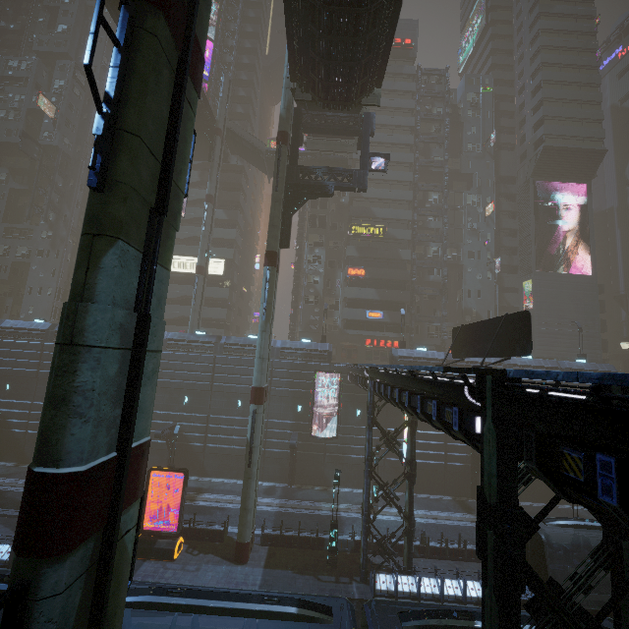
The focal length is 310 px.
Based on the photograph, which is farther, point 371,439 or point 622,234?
point 622,234

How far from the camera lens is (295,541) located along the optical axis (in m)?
20.5

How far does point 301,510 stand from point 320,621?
18.5m

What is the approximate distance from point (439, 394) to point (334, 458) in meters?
25.6

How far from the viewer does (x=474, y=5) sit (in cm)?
6297

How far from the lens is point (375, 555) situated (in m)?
18.7

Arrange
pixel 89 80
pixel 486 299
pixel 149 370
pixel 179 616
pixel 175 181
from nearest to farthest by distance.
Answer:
1. pixel 89 80
2. pixel 149 370
3. pixel 175 181
4. pixel 179 616
5. pixel 486 299

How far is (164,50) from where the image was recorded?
235 inches

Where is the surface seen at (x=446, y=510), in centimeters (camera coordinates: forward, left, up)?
(2764, -1162, -1723)

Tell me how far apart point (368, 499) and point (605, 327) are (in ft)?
168

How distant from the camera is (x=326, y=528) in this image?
23.2 m

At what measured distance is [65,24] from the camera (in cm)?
5350

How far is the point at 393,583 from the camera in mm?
17016

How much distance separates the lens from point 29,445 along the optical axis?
3148 cm

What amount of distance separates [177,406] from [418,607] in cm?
2568

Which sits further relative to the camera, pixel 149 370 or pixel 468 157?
pixel 468 157

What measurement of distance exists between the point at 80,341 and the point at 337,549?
20.4 meters

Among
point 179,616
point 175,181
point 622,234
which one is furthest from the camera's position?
point 622,234

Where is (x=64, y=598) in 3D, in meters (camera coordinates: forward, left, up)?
(4.42, 3.51, -3.98)

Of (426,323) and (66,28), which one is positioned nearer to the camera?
(426,323)

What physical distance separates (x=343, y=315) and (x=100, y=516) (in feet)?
128

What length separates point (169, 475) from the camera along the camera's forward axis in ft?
86.8

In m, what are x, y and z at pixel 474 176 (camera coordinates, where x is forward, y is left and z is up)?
(49.53, -25.15, 21.75)
